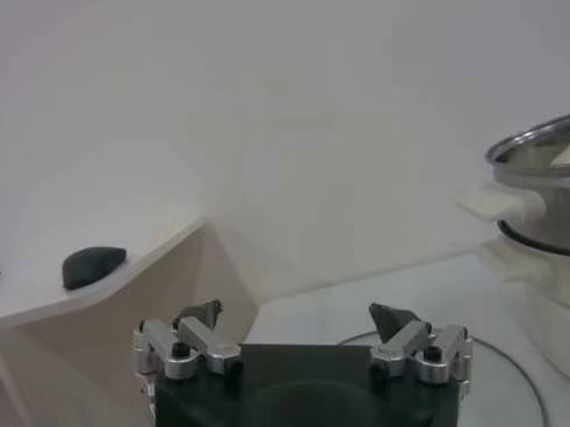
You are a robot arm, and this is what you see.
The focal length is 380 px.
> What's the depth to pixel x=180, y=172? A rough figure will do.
0.75 metres
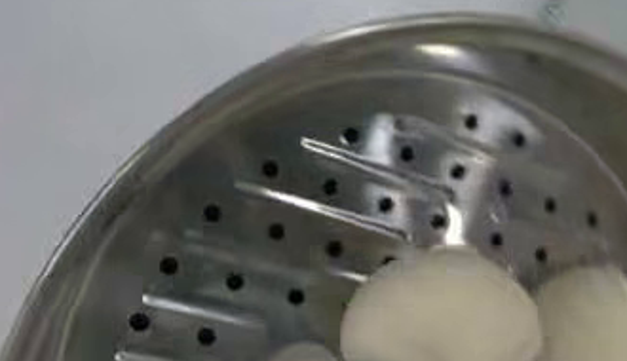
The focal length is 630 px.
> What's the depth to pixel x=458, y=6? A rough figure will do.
0.43 metres
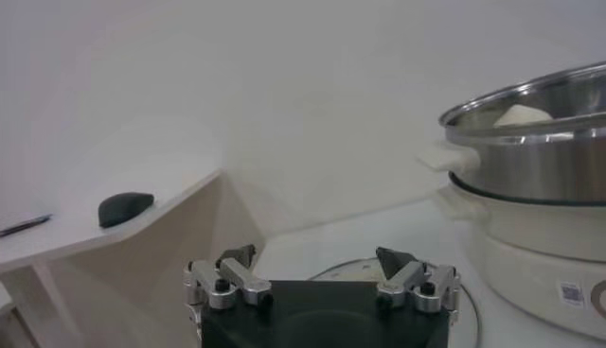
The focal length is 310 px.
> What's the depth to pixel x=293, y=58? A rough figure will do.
0.66 metres
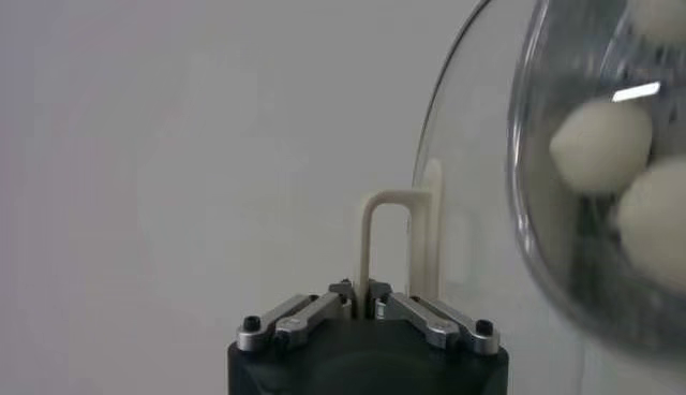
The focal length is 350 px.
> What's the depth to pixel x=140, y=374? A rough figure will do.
0.54 metres
